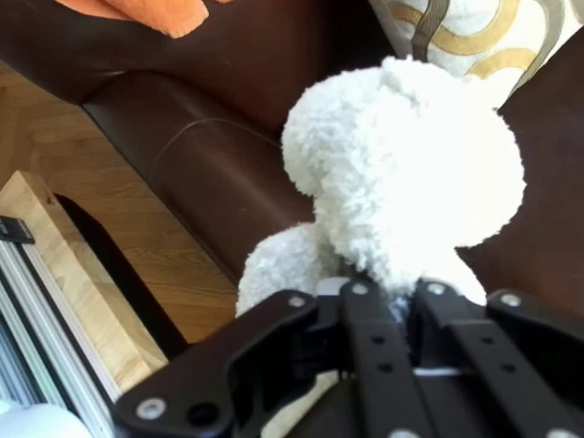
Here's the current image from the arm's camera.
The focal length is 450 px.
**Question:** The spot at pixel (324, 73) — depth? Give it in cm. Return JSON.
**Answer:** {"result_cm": 71.0}

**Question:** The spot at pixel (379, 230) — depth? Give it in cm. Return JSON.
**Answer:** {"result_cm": 13.4}

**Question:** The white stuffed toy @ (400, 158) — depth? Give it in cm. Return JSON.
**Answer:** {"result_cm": 13.5}

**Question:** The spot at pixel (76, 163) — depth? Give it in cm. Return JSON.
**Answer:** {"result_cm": 154.3}

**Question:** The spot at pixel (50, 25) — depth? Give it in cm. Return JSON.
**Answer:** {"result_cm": 52.0}

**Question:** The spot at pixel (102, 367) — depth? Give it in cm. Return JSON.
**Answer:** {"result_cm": 39.8}

